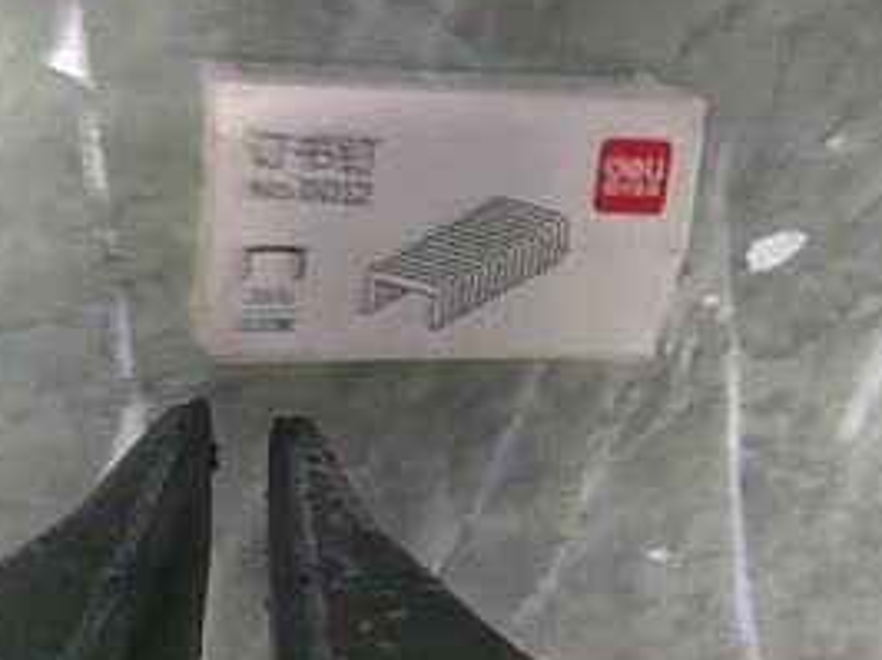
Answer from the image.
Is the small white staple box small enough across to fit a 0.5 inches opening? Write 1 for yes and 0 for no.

0

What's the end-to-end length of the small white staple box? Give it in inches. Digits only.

2.1

